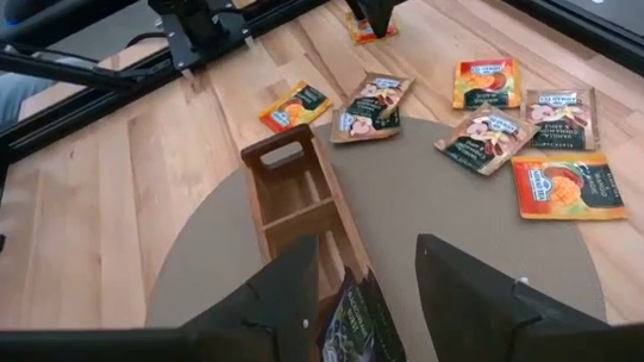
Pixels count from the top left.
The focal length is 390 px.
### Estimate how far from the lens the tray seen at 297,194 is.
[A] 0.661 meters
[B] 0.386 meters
[B]

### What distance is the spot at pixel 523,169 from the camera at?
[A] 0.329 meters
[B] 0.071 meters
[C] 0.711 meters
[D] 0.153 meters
[A]

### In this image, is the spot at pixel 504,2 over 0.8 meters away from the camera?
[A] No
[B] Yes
[A]

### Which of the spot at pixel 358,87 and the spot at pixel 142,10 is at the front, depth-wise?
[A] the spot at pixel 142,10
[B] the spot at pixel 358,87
[B]

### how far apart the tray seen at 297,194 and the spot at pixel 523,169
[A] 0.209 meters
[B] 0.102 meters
[A]

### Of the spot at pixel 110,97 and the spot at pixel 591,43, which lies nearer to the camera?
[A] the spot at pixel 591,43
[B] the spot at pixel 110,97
[A]

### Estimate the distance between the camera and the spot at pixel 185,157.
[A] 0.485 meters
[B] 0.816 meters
[A]

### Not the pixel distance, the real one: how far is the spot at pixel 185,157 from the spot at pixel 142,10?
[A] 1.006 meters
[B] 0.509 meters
[B]

